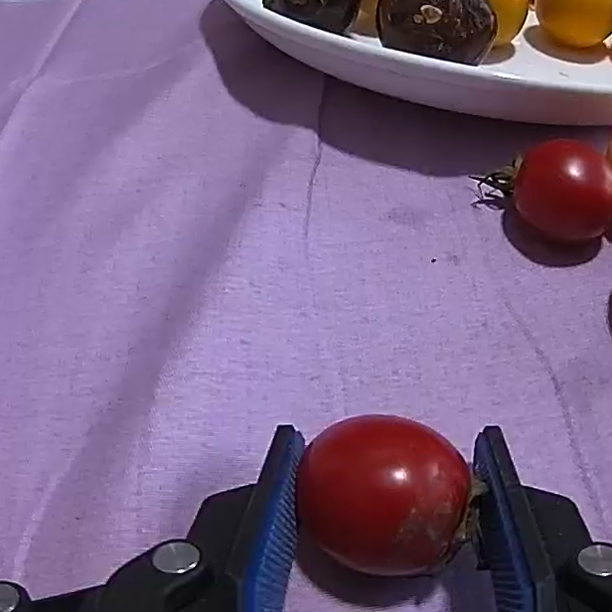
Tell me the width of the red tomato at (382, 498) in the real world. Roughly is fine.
The real width of the red tomato at (382, 498) is roughly 31 mm.
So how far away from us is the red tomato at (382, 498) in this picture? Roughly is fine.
Looking through the camera, the red tomato at (382, 498) is about 97 mm away.
